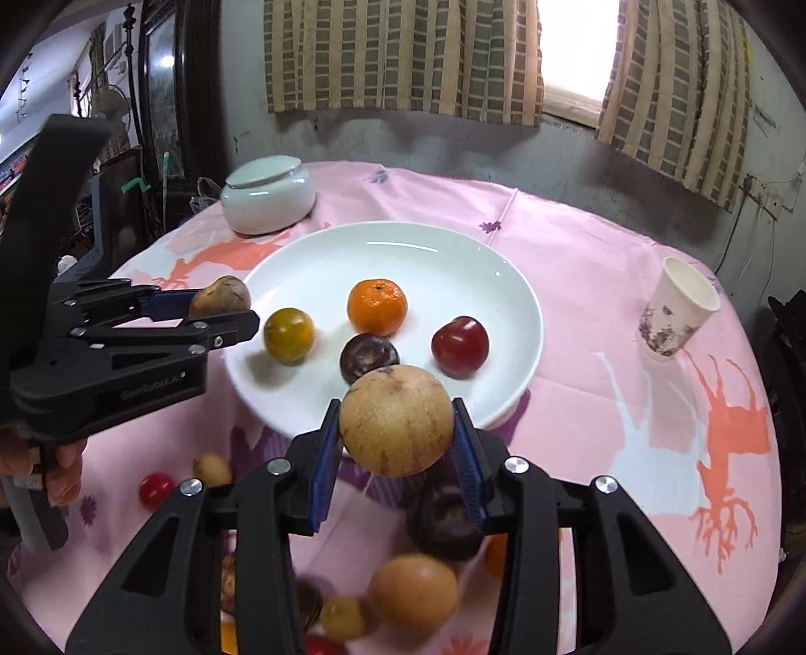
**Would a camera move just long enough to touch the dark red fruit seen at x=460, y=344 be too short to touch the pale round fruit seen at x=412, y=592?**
no

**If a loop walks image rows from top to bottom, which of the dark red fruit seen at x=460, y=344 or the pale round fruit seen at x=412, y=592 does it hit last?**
the pale round fruit

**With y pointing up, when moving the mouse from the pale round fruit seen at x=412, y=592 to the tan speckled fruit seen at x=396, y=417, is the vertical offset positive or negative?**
positive

